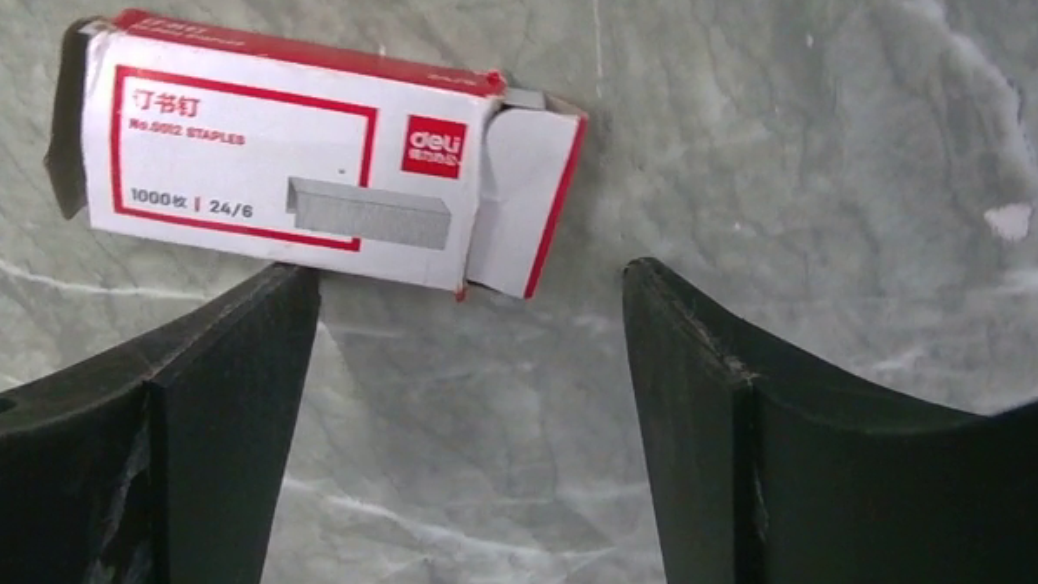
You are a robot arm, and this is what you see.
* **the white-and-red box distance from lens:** 126mm.
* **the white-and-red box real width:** 38mm.
